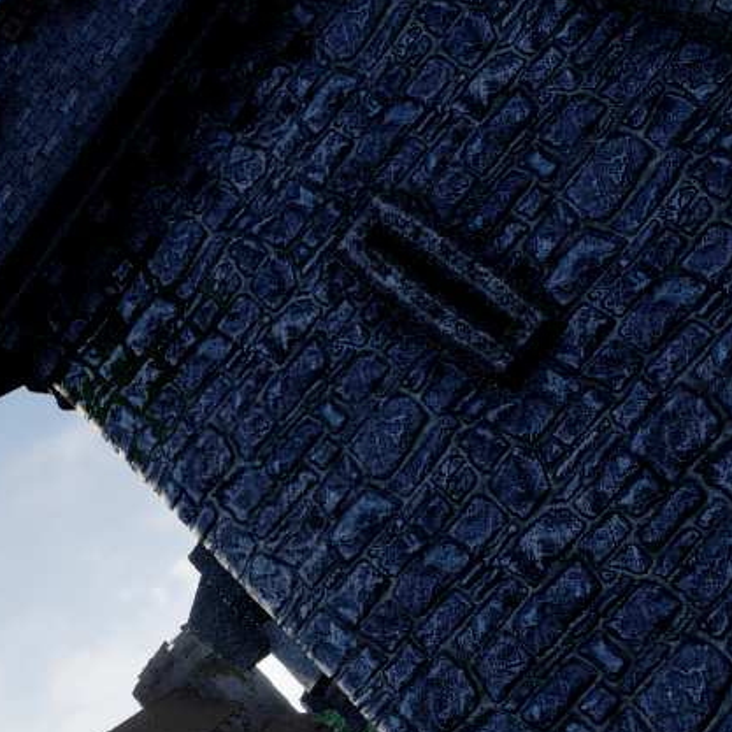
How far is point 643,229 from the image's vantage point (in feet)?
17.9

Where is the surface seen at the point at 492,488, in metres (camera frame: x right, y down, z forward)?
(1.29, 1.25, 5.61)

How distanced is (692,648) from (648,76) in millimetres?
5573

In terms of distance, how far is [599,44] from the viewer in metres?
5.84

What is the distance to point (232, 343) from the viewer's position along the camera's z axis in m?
6.78

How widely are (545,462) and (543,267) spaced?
200 centimetres

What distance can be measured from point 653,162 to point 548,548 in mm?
3989

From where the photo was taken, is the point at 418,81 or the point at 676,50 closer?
the point at 676,50

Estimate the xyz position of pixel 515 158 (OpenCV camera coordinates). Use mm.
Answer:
(1610, -2216, 5977)

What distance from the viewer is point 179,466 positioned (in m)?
6.79

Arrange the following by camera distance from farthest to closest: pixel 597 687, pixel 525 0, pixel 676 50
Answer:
pixel 525 0 > pixel 676 50 > pixel 597 687

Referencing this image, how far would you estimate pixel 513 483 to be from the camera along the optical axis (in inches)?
218

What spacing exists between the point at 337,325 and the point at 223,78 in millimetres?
3638

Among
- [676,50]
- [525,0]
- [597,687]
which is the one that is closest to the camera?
[597,687]

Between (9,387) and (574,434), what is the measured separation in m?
7.38

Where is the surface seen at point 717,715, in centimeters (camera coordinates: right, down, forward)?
(312, 310, 474)

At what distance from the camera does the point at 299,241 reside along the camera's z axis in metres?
6.68

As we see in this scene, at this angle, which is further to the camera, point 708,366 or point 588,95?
point 588,95

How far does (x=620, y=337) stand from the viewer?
5.40m

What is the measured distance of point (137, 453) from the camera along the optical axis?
709 cm

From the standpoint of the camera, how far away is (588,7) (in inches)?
234

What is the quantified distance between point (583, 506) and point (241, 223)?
16.5 ft

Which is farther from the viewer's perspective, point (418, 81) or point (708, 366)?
point (418, 81)
